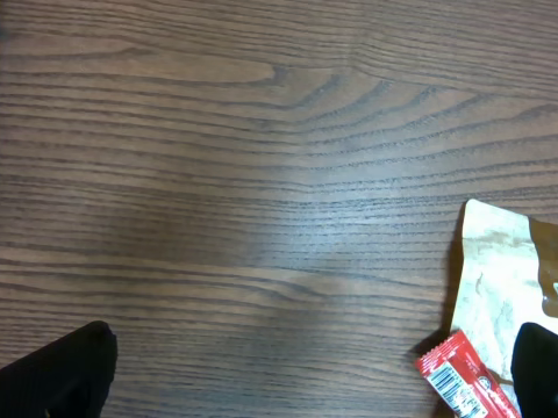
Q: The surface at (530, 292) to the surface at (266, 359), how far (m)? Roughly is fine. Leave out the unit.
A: 0.15
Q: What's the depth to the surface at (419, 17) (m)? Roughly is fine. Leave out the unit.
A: 0.23
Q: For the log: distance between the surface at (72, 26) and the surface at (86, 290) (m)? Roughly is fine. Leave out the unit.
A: 0.15
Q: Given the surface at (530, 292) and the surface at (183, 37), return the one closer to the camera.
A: surface at (530, 292)
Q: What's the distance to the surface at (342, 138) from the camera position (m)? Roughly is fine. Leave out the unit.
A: 0.23
